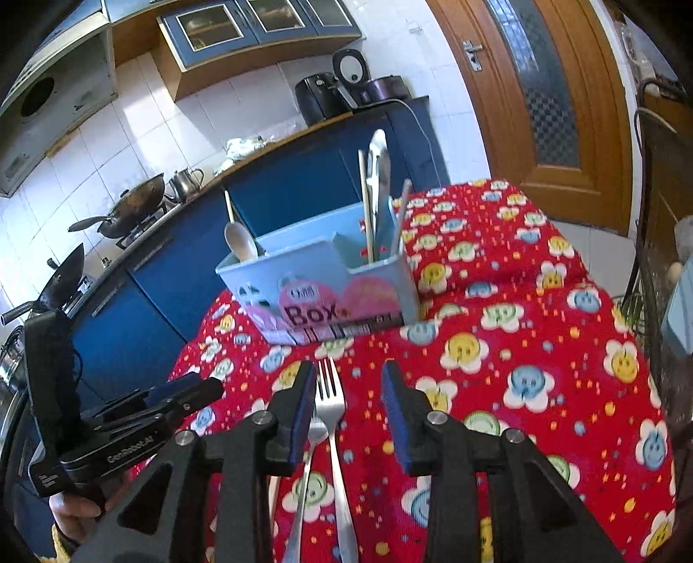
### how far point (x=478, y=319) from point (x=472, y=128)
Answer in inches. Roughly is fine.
Around 56 in, point to point.

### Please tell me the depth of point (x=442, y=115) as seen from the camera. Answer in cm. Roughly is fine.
Estimated at 117 cm.

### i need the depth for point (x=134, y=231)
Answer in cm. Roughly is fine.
That's 71 cm.

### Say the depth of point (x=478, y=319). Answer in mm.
It's 209 mm away.

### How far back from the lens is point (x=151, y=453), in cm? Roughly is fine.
Point (x=151, y=453) sits about 10 cm away.

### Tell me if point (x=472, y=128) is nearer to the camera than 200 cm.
Yes

